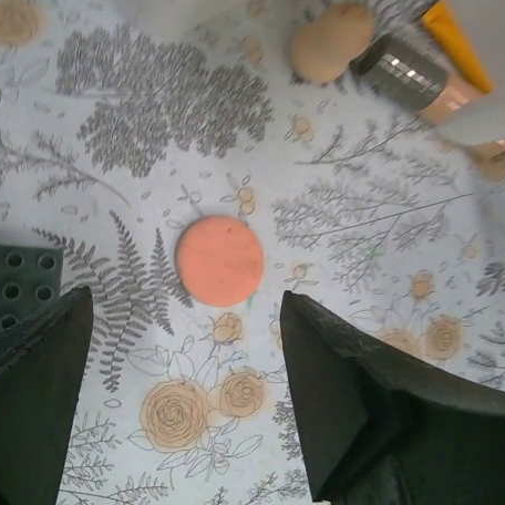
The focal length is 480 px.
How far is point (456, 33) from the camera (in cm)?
32.5
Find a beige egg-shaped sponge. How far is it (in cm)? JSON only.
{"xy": [330, 40], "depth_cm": 27.1}
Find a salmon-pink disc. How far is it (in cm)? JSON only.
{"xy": [218, 250], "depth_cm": 27.7}
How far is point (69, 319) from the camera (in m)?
0.12
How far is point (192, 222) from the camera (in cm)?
28.0
